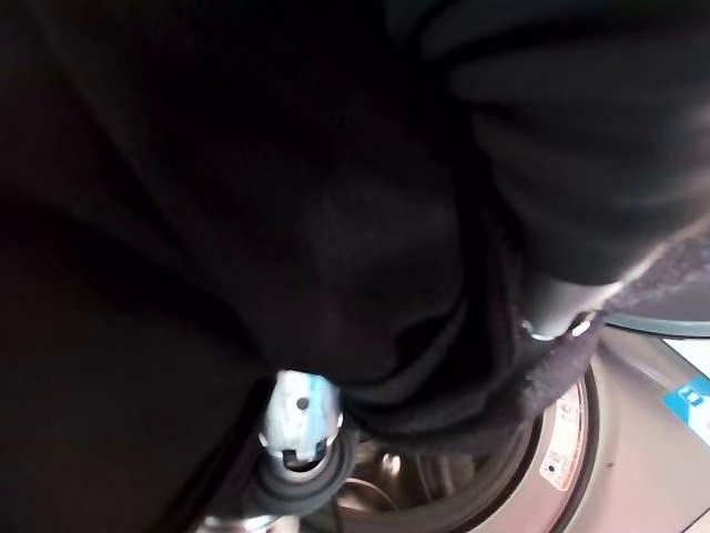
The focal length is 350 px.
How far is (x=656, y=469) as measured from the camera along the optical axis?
33.2cm

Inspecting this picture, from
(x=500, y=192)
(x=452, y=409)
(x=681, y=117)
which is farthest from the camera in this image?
(x=452, y=409)

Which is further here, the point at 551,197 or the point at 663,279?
the point at 663,279

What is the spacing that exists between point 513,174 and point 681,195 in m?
0.03

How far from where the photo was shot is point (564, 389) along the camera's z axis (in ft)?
0.36

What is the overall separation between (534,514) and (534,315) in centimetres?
35.0

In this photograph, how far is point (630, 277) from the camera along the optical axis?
0.08 meters

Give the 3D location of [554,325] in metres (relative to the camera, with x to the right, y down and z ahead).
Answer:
(0.054, 0.011, 0.097)

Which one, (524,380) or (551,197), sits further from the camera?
(524,380)

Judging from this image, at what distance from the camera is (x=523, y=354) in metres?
0.10

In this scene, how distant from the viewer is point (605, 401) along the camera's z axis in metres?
0.37

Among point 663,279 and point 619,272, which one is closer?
point 619,272

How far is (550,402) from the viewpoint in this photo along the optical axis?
113 mm

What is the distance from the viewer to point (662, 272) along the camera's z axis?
0.11 meters

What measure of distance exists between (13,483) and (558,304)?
165 millimetres

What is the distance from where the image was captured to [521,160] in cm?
7.0

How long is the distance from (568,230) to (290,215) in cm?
6.0

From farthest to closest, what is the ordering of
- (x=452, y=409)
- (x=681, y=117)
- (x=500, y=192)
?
(x=452, y=409), (x=500, y=192), (x=681, y=117)

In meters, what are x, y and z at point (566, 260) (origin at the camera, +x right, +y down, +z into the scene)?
(0.048, -0.006, 0.082)

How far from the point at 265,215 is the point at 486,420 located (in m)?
0.09

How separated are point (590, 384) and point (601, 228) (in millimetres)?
385

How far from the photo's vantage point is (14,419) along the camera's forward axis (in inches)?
3.90

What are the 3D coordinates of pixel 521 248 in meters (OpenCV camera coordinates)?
(0.039, -0.009, 0.084)
